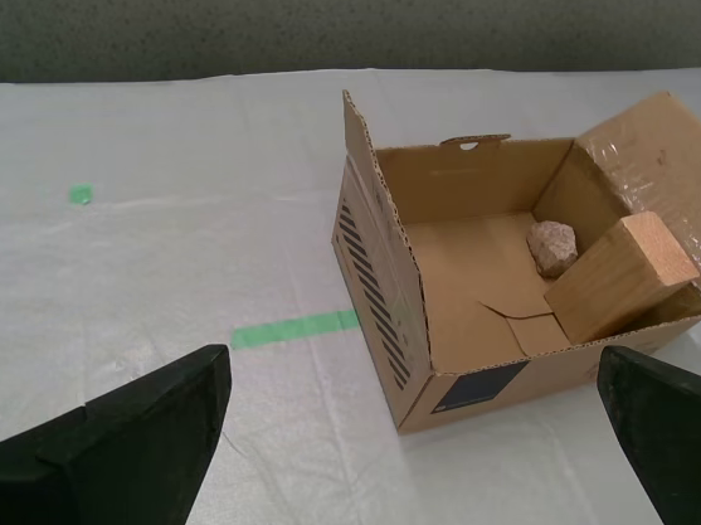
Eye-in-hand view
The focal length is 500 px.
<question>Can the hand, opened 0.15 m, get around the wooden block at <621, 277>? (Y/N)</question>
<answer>Y</answer>
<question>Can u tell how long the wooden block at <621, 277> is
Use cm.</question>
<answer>11.2 cm</answer>
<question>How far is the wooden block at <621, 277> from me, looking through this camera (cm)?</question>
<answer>36.1 cm</answer>
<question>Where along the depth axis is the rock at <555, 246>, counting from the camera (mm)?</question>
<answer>438 mm</answer>
